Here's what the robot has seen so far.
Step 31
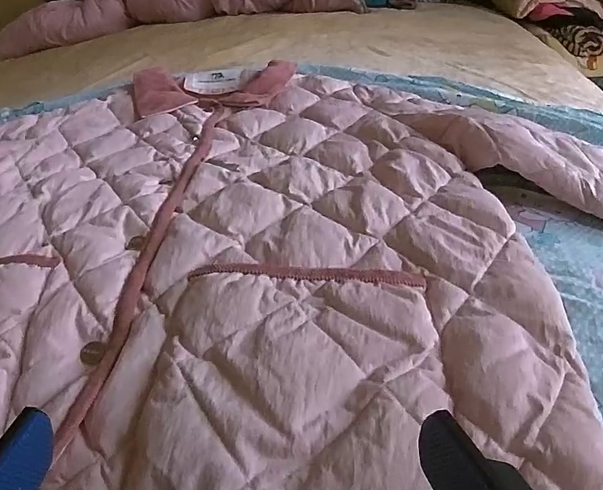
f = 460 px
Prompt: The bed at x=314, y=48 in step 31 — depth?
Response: Around 90.1 centimetres.

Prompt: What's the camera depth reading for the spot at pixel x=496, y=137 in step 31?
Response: 41.4 centimetres from the camera.

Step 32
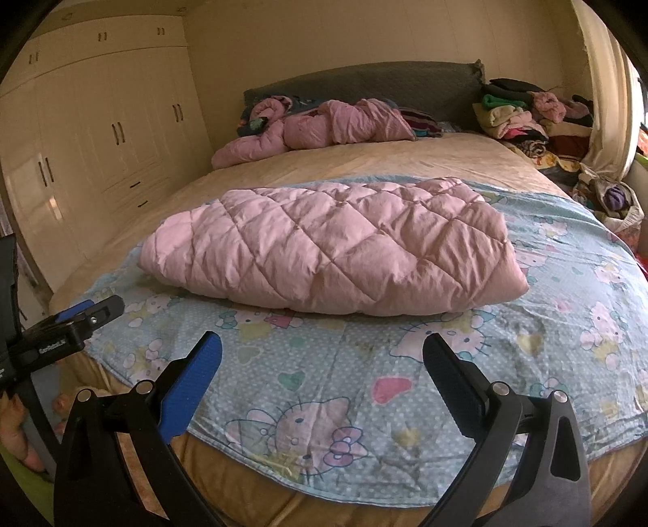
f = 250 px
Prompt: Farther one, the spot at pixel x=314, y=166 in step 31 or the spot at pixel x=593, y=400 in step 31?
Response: Probably the spot at pixel x=314, y=166 in step 31.

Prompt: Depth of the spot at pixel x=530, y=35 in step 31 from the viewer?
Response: Somewhere near 116.1 centimetres.

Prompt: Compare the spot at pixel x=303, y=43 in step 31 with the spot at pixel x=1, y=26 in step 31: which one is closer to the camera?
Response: Should be the spot at pixel x=303, y=43 in step 31.

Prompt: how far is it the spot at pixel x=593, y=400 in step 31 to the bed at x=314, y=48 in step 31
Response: Somewhere around 86.5 centimetres.

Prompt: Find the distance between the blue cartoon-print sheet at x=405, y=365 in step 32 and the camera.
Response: The camera is 19.7 centimetres from the blue cartoon-print sheet at x=405, y=365 in step 32.

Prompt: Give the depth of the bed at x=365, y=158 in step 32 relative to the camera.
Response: Approximately 91.8 centimetres.

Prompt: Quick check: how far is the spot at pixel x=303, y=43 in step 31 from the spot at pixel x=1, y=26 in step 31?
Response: Looks like 246.3 centimetres.

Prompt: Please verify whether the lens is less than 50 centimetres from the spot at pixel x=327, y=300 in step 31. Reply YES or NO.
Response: YES

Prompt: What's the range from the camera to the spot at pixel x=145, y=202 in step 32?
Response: Estimated at 183.9 centimetres.

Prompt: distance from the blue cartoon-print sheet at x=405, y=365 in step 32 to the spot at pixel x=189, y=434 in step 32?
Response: They're about 21.1 centimetres apart.

